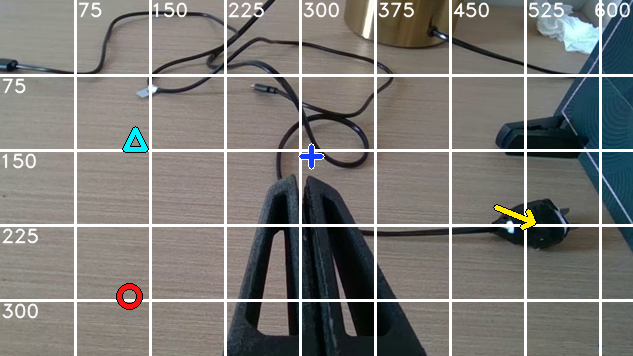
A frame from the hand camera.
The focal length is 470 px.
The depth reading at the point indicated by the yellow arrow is 33.1 centimetres.
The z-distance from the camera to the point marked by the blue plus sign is 37.2 centimetres.
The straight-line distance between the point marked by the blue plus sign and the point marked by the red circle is 17.4 centimetres.
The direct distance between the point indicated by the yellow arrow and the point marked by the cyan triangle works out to 29.4 centimetres.
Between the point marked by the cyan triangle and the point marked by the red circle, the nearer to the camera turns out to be the point marked by the red circle.
